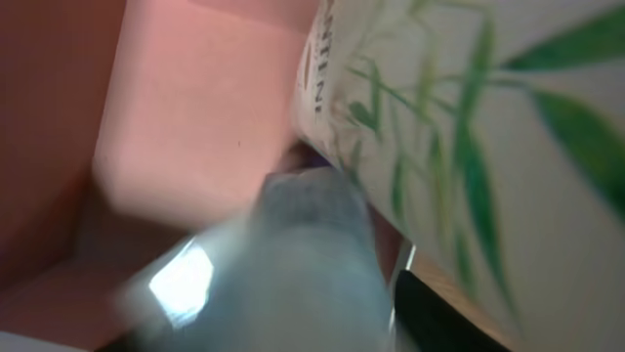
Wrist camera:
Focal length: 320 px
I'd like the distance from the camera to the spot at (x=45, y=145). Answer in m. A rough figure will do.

0.17m

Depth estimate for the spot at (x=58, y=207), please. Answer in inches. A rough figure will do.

7in

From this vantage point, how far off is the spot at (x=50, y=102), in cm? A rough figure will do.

16cm

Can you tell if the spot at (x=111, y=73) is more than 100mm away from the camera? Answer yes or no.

Yes

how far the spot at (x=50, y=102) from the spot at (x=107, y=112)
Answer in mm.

48mm

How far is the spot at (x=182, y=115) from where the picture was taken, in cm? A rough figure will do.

21cm

